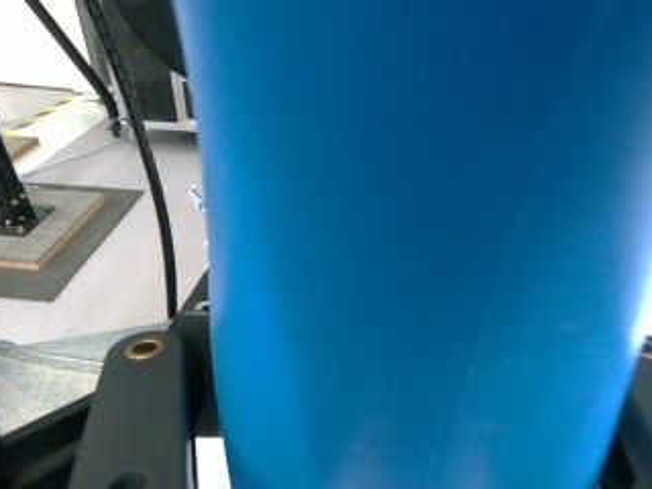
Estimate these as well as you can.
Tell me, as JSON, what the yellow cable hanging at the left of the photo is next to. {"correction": "The cable hanging at the left is black, not yellow.", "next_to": "a large, smooth object in the foreground"}
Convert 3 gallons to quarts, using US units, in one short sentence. 3 US gallons is 12 US quarts.
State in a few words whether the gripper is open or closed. Open, around a large object
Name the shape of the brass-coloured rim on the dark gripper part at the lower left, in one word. Round
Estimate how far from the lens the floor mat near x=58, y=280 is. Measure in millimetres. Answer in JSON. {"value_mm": 1236}
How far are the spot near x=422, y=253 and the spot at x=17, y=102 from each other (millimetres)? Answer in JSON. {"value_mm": 2984}
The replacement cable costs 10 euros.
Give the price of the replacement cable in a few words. 10 euros
